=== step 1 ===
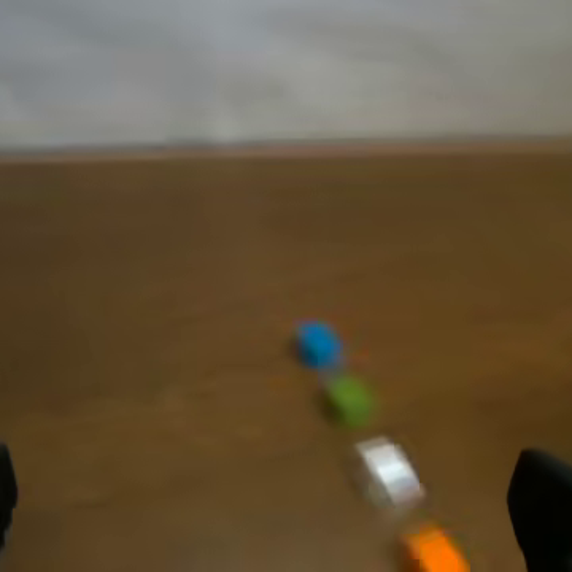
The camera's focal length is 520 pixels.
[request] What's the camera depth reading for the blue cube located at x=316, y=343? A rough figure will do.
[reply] 17 inches.
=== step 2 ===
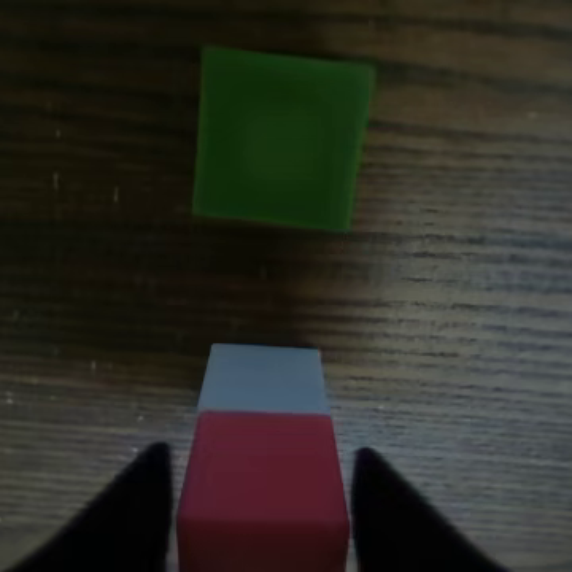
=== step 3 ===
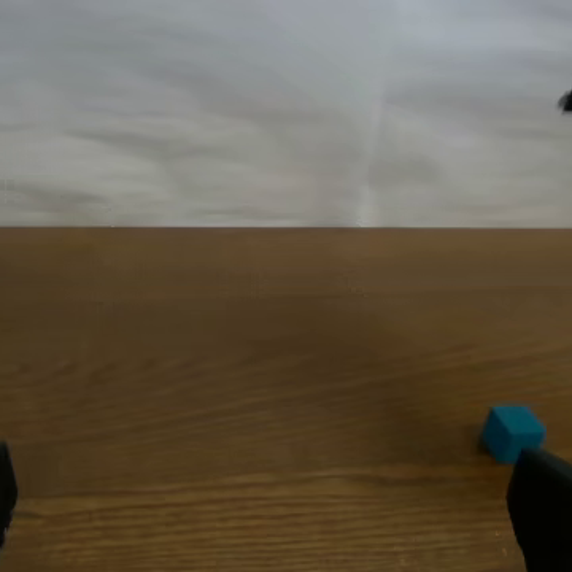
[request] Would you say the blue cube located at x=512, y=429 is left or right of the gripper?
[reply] Right.
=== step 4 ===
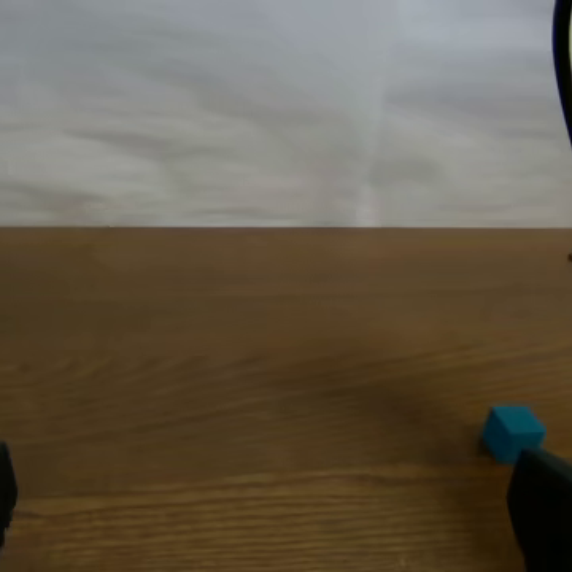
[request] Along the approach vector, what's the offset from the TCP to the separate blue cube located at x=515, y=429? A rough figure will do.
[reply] 8 inches.
